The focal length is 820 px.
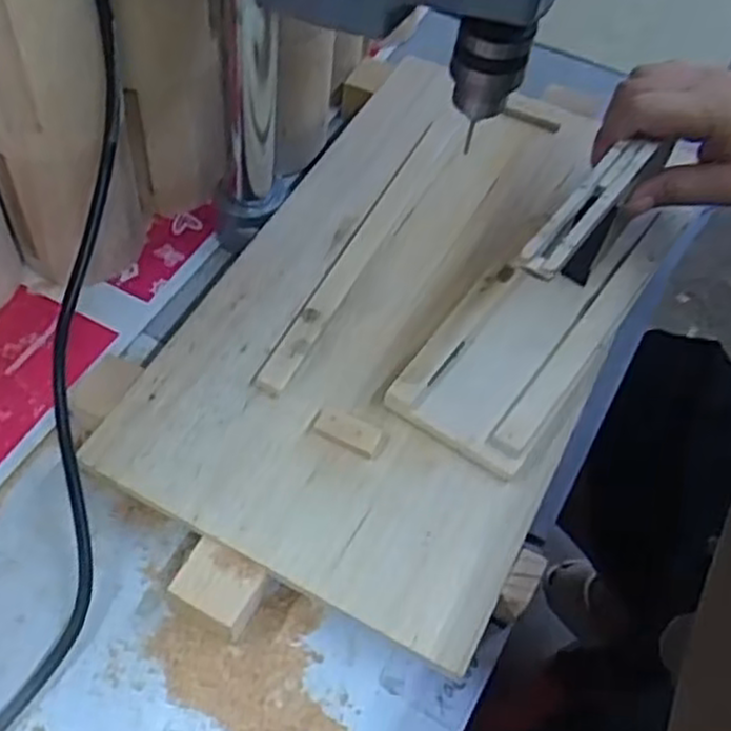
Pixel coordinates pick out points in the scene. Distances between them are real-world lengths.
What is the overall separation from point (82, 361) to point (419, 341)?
19.7cm

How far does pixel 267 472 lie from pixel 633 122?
25.9 cm

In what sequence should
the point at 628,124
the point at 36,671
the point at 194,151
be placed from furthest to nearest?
the point at 194,151
the point at 628,124
the point at 36,671

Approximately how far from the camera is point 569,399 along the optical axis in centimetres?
44.2

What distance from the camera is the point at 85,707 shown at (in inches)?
14.25

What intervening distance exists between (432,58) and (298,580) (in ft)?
1.26

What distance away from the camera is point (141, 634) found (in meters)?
0.38

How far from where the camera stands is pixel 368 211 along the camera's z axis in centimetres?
51.7

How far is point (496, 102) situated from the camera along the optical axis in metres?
0.38

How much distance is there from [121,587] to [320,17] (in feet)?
0.92

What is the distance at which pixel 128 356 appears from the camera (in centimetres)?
48.0

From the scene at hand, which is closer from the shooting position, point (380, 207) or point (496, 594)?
point (496, 594)

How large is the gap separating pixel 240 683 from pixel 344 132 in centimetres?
36.5

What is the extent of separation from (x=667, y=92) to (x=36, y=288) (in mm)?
377

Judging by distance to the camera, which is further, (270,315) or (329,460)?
(270,315)

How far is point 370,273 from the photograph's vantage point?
1.598 feet

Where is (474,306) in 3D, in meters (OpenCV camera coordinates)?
(0.060, -0.033, 0.468)

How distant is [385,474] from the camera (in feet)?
1.35

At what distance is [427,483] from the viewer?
413 mm

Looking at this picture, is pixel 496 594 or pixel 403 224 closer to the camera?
pixel 496 594

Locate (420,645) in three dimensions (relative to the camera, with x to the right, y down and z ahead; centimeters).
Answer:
(2.4, 12.4, 36.7)

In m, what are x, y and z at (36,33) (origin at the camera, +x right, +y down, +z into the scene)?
(-0.149, -0.150, 0.361)

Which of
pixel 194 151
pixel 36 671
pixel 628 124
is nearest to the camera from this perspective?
pixel 36 671
